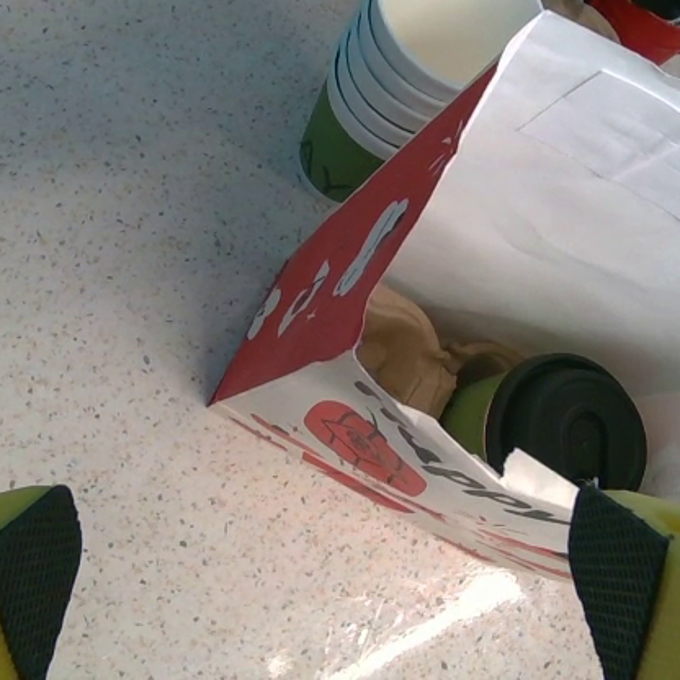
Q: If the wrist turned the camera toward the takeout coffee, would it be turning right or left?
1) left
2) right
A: 2
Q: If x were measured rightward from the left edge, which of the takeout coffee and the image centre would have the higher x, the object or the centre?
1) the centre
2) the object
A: 2
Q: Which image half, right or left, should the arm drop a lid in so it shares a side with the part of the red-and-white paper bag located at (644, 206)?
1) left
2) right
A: 2
